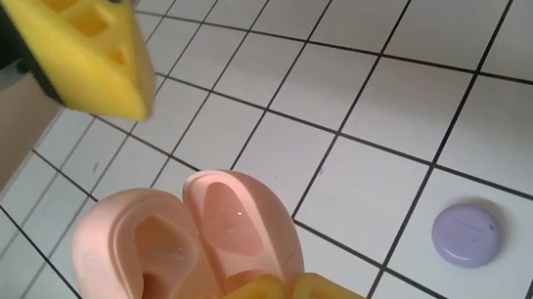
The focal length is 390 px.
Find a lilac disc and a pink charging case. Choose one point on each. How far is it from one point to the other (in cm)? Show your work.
Lilac disc: at (466, 234), depth ≈ 28.7 cm
Pink charging case: at (179, 254), depth ≈ 9.0 cm
Difference across the image ≈ 16.6 cm
Depth difference = 28.7 − 9.0 = 19.7 cm
Straight-line distance = √(difference across the image² + depth difference²) = √(16.6² + 19.7²) = 25.8 cm
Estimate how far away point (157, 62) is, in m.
0.60
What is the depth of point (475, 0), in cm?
39.2
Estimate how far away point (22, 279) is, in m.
0.52
